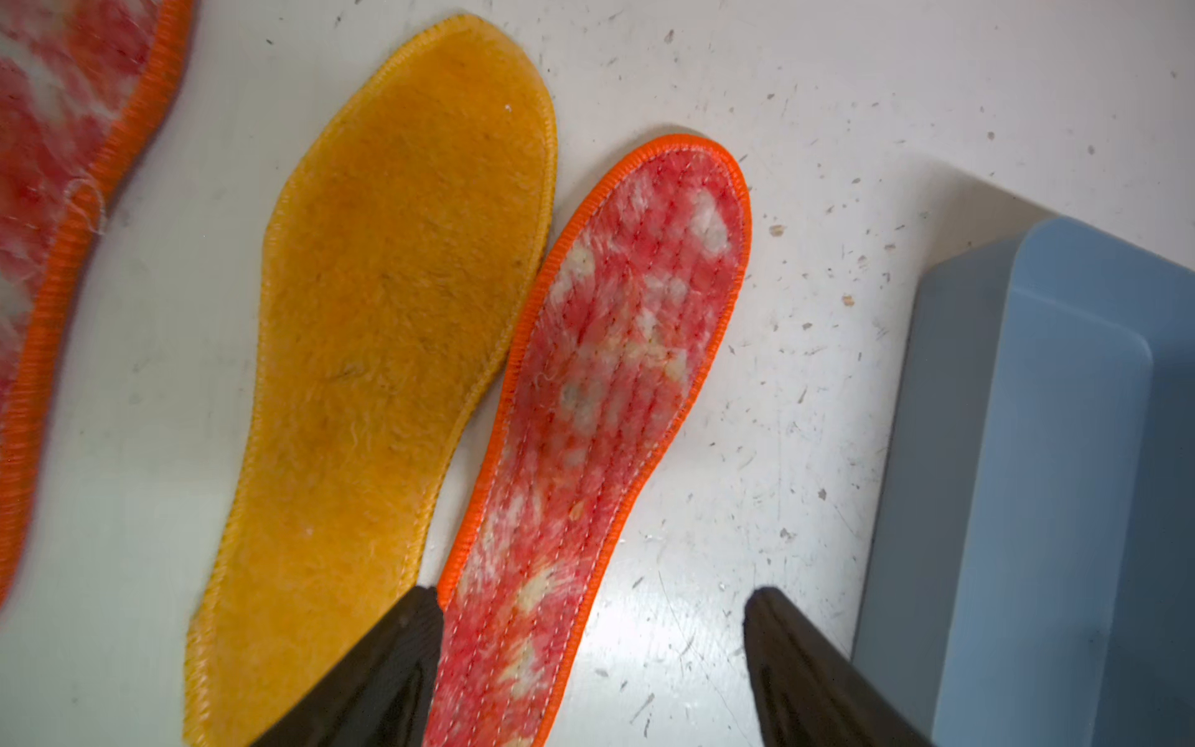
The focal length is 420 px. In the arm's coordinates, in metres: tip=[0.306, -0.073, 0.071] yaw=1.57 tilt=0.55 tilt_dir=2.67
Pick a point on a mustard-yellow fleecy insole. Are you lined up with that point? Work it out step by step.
Mustard-yellow fleecy insole: at (388, 361)
Going straight down, the gripper lands at: (553, 521)
Gap right in the picture ≈ -0.055 m
Gap up in the picture ≈ 0.054 m
Picture right, in the arm's axes = (cos(yaw), sin(yaw)) = (cos(1.57), sin(1.57)) = (0.001, 1.000)
Picture up, in the arm's axes = (-sin(yaw), cos(yaw)) = (-1.000, 0.001)
Move = gap right * picture right + gap up * picture up = -0.055 * (0.001, 1.000) + 0.054 * (-1.000, 0.001) = (-0.054, -0.055) m
Target = tip + move = (0.306, -0.073) + (-0.054, -0.055) = (0.252, -0.128) m
Length of the move = sqrt((-0.054)^2 + (-0.055)^2) = 0.077 m
Lined up (within 0.02 m)? 0.077 >= 0.02, so no
